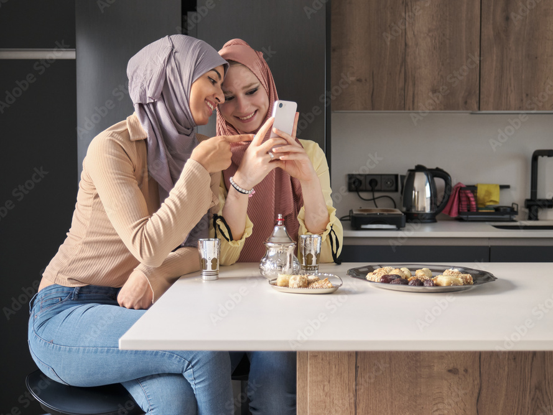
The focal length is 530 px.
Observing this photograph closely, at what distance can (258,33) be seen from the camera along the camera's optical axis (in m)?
2.12

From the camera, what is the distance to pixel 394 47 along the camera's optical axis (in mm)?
2540

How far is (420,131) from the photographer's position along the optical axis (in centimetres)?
290

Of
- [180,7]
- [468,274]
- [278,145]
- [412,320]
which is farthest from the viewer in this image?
[180,7]

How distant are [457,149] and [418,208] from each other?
493 millimetres

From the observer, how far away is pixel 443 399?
1.04m

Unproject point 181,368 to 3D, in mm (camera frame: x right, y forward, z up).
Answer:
(-199, 1096, -335)

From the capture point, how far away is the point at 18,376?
2201mm

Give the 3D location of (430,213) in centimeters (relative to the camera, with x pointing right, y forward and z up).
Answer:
(78, 266, -3)

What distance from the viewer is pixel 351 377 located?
101cm

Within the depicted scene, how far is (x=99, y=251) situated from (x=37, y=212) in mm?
1082

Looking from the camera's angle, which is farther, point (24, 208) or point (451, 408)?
point (24, 208)

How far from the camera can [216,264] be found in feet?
4.09

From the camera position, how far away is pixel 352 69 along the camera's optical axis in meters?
2.55

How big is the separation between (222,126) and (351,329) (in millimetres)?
1056

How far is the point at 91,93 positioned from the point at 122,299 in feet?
3.71

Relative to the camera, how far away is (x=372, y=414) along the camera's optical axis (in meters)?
1.03

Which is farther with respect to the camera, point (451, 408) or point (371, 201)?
point (371, 201)

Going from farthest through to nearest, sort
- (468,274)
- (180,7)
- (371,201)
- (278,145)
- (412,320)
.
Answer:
(371,201)
(180,7)
(278,145)
(468,274)
(412,320)

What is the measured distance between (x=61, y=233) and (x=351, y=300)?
1.60m

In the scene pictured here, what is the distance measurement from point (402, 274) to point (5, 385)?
6.04ft

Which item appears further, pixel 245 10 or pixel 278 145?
pixel 245 10

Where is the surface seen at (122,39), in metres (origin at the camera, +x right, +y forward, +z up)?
(-0.61, 2.10, 0.67)
